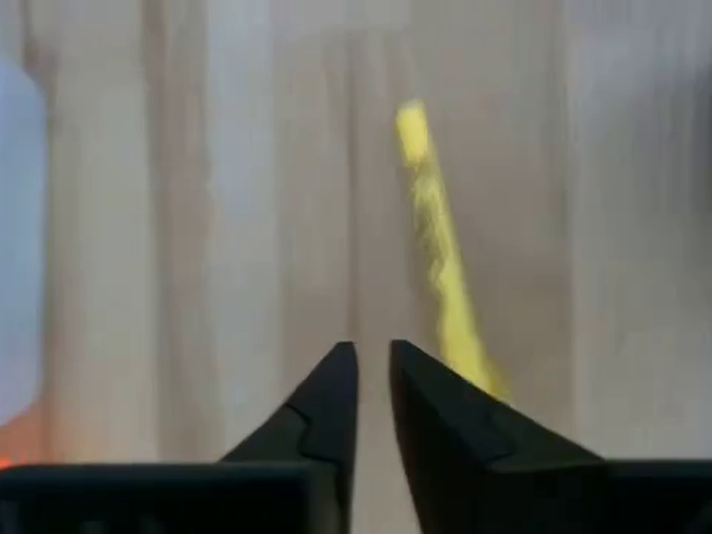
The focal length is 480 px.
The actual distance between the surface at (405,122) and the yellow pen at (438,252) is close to 4.6 centimetres.
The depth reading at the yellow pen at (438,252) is 16.6 centimetres.
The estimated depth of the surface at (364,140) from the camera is 17.0 centimetres.
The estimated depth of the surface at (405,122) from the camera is 16.7 centimetres.
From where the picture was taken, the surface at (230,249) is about 17.3 centimetres away.
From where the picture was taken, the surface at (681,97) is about 16.1 centimetres away.
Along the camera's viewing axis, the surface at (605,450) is 16.2 centimetres out.
